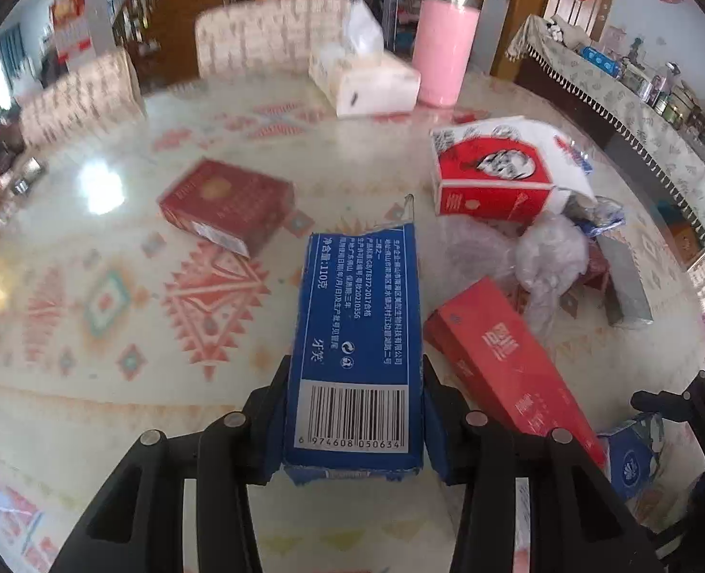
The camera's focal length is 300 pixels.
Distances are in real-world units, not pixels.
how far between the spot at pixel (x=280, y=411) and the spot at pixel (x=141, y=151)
about 13.7 in

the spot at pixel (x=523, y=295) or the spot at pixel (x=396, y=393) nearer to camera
the spot at pixel (x=396, y=393)

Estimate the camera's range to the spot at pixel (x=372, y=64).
about 9.5 in

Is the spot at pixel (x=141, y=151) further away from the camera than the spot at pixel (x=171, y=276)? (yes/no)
yes

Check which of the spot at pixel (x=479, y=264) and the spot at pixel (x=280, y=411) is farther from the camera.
the spot at pixel (x=479, y=264)

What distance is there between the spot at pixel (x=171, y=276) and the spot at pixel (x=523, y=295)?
about 9.0 in

